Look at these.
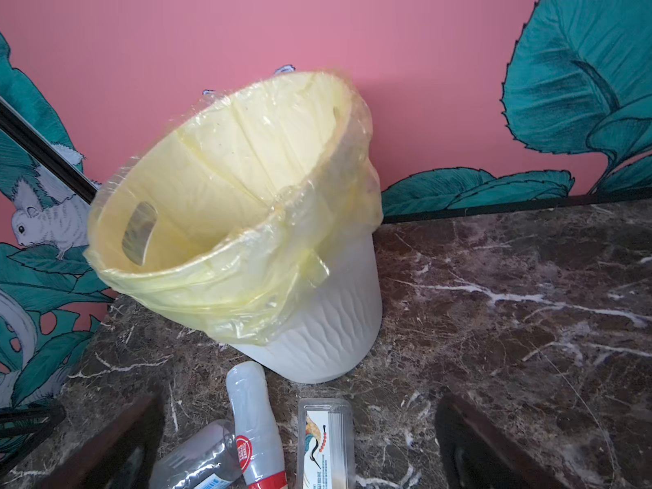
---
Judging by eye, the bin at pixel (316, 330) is 276 mm from the camera.
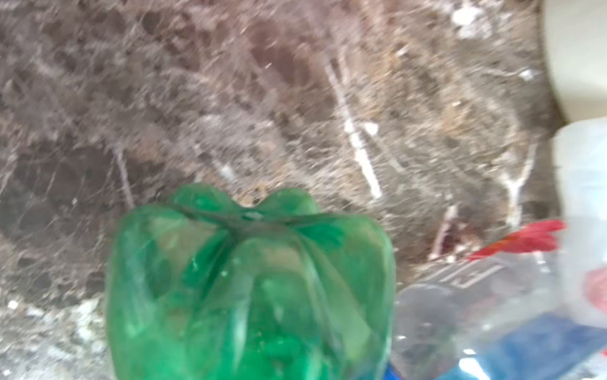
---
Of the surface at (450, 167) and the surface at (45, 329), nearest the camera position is the surface at (45, 329).
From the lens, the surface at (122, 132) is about 178 mm away.
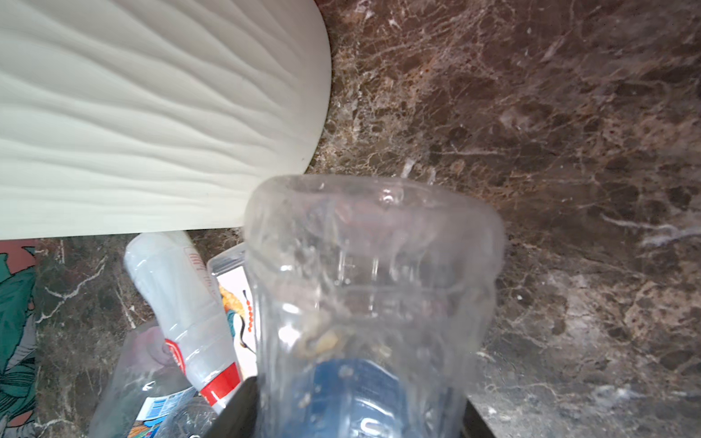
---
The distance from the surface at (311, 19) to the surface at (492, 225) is 181 mm.
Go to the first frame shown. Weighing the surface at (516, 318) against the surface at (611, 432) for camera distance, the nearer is the surface at (611, 432).
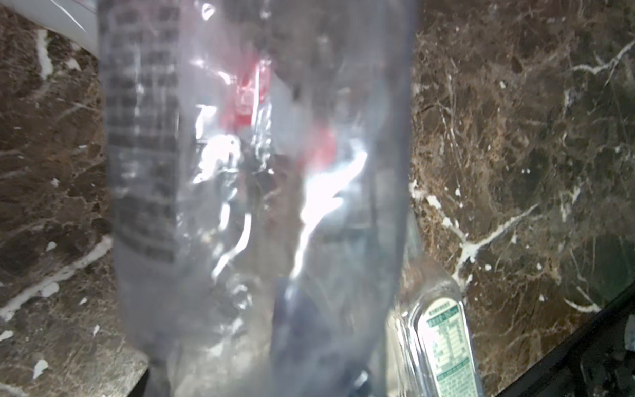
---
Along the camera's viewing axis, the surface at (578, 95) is 418 mm out.
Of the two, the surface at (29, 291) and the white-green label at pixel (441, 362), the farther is the white-green label at pixel (441, 362).
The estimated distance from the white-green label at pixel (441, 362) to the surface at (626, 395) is 284 mm.
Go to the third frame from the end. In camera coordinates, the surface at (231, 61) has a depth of 208 mm.
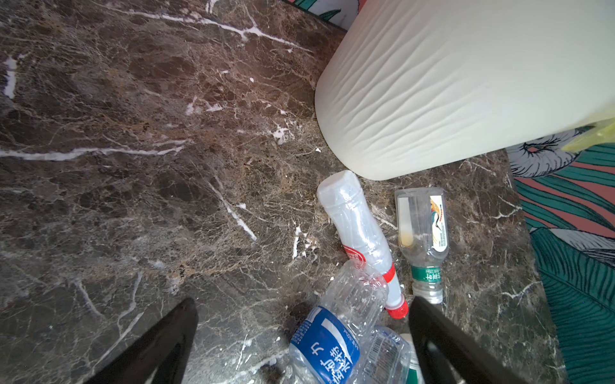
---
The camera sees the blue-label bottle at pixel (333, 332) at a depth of 214 mm.
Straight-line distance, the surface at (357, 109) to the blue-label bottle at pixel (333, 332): 234 mm.
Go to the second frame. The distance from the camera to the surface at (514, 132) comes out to 297 mm.
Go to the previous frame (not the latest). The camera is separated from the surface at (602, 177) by 429 mm.
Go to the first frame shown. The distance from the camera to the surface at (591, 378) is 322 mm.
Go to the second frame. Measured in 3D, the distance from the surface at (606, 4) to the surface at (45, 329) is 384 mm.
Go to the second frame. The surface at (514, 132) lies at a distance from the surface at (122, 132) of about 273 mm.
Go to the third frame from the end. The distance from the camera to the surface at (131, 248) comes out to 248 mm.
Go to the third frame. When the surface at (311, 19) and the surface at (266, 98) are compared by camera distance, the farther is the surface at (311, 19).
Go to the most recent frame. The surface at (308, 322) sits 230 mm from the camera.
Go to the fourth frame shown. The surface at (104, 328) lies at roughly 170 mm from the camera.
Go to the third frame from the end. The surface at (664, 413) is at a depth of 139 mm.
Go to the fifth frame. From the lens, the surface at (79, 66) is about 223 mm away.
